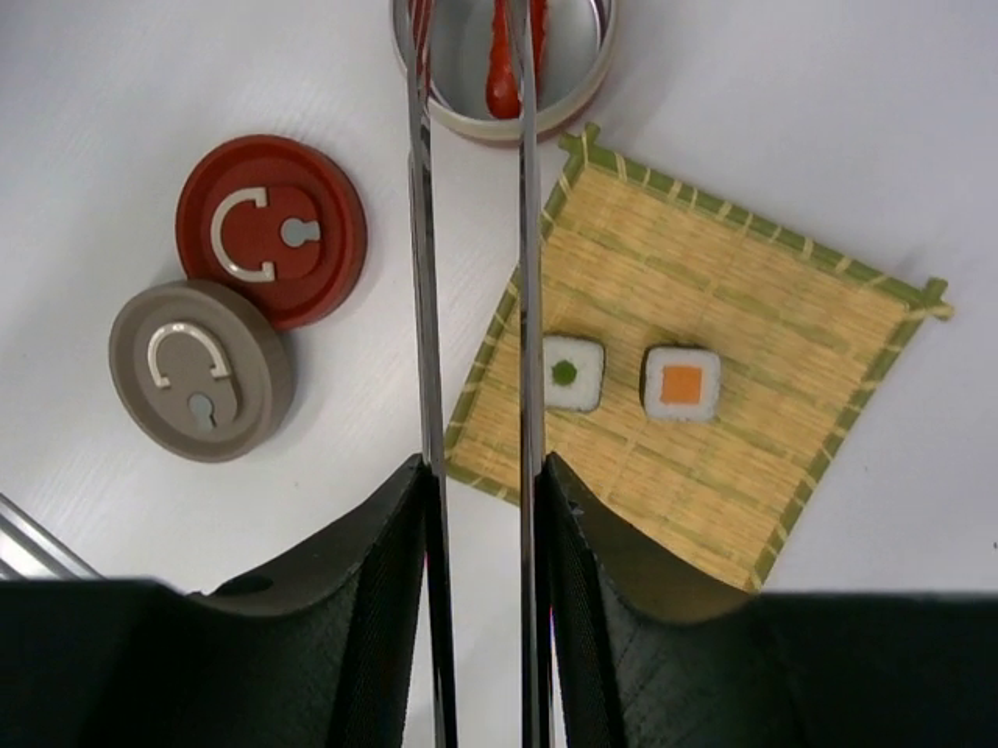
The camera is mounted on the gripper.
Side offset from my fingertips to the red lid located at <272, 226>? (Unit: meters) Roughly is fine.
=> Should be 0.13 m to the left.
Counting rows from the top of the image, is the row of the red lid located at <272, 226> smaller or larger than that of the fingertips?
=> The row number is smaller for the red lid located at <272, 226>.
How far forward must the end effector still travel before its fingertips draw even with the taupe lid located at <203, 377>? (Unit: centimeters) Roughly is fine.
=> That'd be 16 cm.
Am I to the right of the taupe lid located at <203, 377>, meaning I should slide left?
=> yes
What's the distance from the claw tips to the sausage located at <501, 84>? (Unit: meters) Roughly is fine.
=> Estimated at 0.24 m.
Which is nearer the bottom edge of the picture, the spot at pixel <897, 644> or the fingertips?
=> The spot at pixel <897, 644> is nearer the bottom of the picture than the fingertips.
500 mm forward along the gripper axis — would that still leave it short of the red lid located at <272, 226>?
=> no
